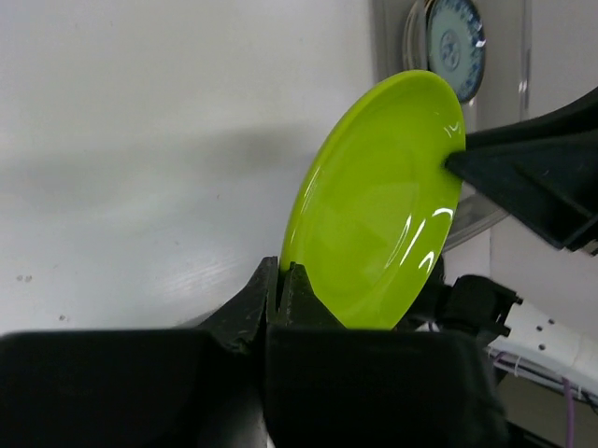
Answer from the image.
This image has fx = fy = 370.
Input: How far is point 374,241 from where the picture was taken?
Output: 8.3 in
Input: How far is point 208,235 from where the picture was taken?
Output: 13.8 in
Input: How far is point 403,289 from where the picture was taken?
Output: 9.2 in
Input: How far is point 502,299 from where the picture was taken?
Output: 18.4 in
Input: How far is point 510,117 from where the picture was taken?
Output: 26.3 in
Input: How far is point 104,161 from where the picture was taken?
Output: 11.1 in
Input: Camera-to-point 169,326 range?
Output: 13.2 in
